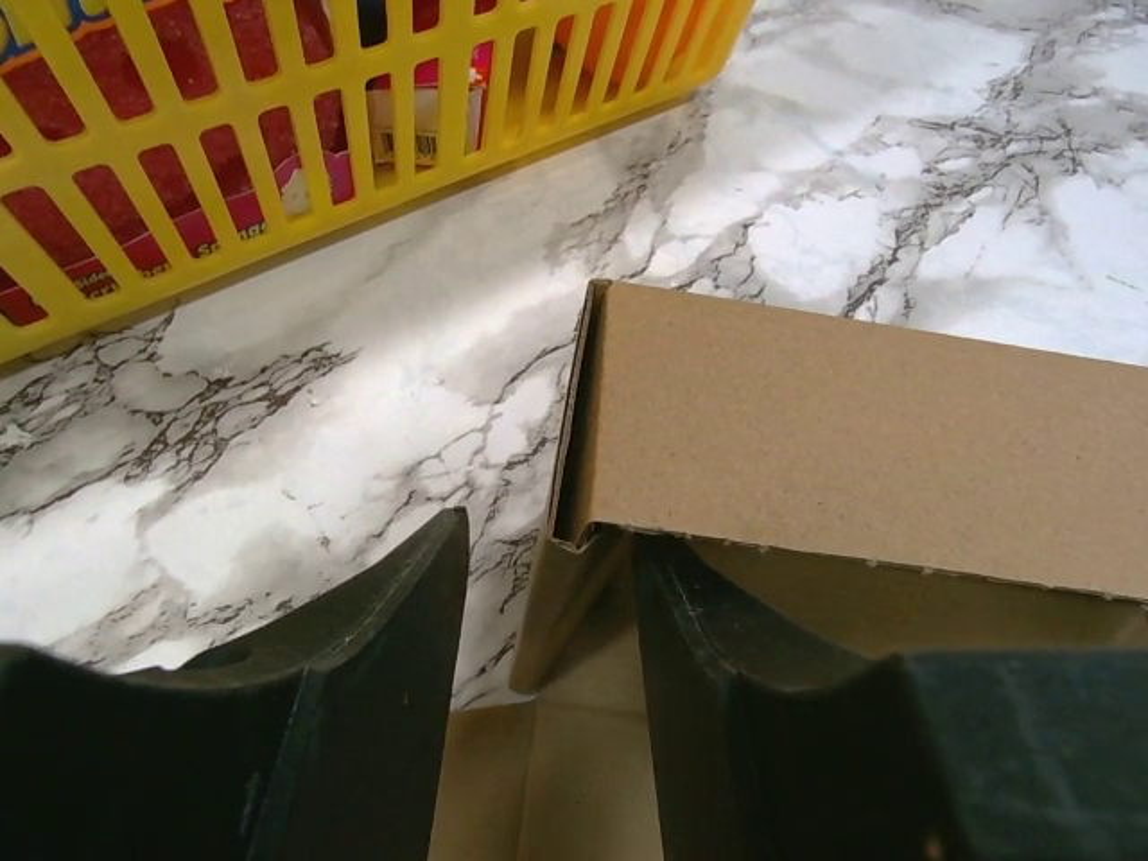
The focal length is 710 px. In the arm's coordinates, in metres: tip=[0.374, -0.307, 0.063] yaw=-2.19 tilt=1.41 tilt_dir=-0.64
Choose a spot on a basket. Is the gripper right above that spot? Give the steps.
Basket: at (126, 216)
Spot straight below the gripper: (548, 527)
Gap right in the image: about -0.112 m
Gap up in the image: about 0.083 m
Image right, in the arm's axes = (cos(yaw), sin(yaw)) = (cos(-2.19), sin(-2.19)) = (-0.580, -0.814)
Image up, in the arm's axes = (-sin(yaw), cos(yaw)) = (0.814, -0.580)
Move = gap right * image right + gap up * image up = -0.112 * (-0.580, -0.814) + 0.083 * (0.814, -0.580) = (0.133, 0.043) m
New position = tip + move = (0.374, -0.307) + (0.133, 0.043) = (0.507, -0.264) m
Length of the move = sqrt(0.133^2 + 0.043^2) = 0.140 m
Lined up (within 0.02 m)? 0.140 >= 0.02, so no
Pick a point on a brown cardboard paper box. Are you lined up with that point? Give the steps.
Brown cardboard paper box: at (942, 492)
Spot straight below the gripper: (548, 527)
Gap right in the image: about 0.056 m
Gap up in the image: about -0.013 m, ignoring height (the point only appears above the landing spot because of the viewpoint)
Image right, in the arm's axes = (cos(yaw), sin(yaw)) = (cos(-2.19), sin(-2.19)) = (-0.580, -0.814)
Image up, in the arm's axes = (-sin(yaw), cos(yaw)) = (0.814, -0.580)
Move = gap right * image right + gap up * image up = 0.056 * (-0.580, -0.814) + (-0.013) * (0.814, -0.580) = (-0.043, -0.038) m
New position = tip + move = (0.374, -0.307) + (-0.043, -0.038) = (0.331, -0.345) m
Length of the move = sqrt((-0.043)^2 + (-0.038)^2) = 0.057 m
Lined up (within 0.02 m)? 0.057 >= 0.02, so no
